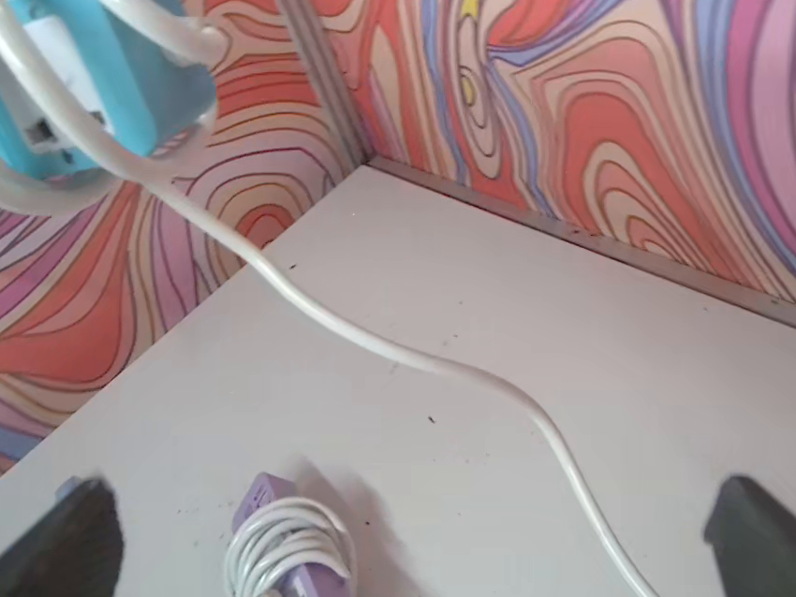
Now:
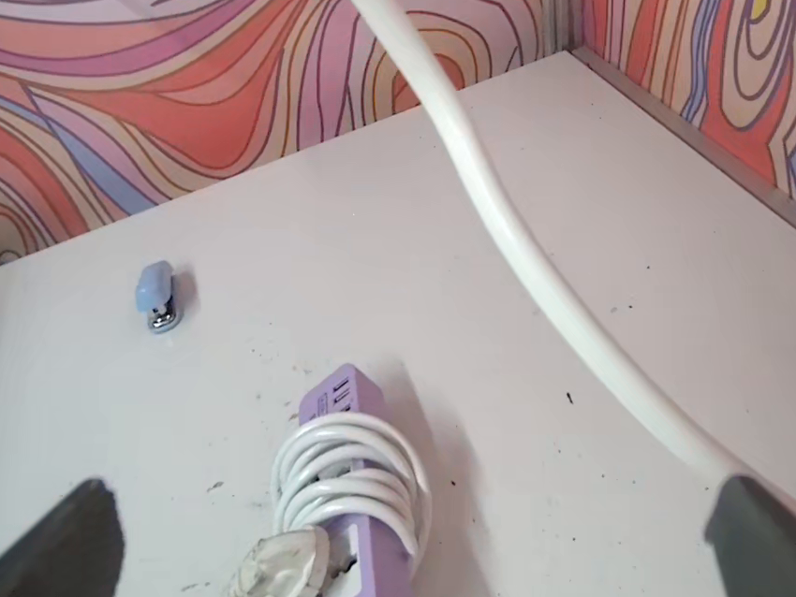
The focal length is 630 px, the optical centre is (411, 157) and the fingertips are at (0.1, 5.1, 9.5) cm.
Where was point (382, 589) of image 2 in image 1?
out of view
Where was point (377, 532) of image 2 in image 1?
[315, 571]
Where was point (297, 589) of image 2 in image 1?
out of view
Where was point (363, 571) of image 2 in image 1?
out of view
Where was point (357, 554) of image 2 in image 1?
[304, 593]
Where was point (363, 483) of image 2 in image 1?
[294, 543]
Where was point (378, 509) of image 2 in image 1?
[311, 555]
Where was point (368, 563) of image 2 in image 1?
[313, 594]
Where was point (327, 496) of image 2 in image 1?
[270, 566]
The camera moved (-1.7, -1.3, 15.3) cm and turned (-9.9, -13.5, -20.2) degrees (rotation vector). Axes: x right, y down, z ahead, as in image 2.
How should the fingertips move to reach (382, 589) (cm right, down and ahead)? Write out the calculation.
Match in image 1: out of view, so can't triangulate
Depth by eye: about 29.2 cm
Right of the camera: about -1.3 cm
Down from the camera: about 18.8 cm
Offset = (right, down, depth) - fingertips = (-1.3, 18.8, 29.2) - (0.1, 5.1, 9.5) = (-1.4, 13.7, 19.7) cm
Between the fingers? no
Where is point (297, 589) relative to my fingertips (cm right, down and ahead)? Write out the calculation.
Match in image 1: out of view, so can't triangulate
Depth by eye: about 29.2 cm
Right of the camera: about -5.3 cm
Down from the camera: about 18.8 cm
Offset = (right, down, depth) - fingertips = (-5.3, 18.8, 29.2) - (0.1, 5.1, 9.5) = (-5.4, 13.7, 19.7) cm
Between the fingers? no
